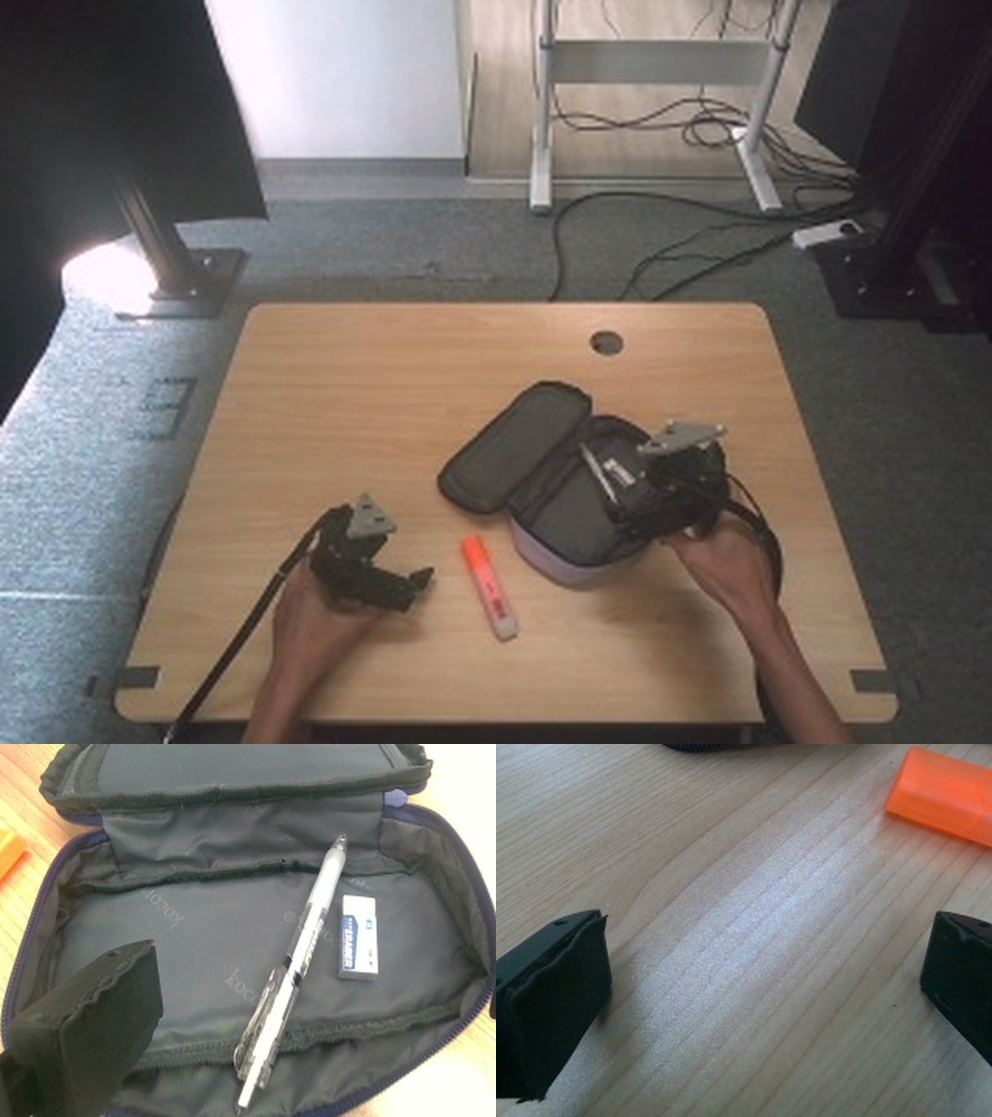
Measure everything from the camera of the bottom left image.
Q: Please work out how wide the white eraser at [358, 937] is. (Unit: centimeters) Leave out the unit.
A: 1.6
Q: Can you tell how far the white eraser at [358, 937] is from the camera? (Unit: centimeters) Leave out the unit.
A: 16.6
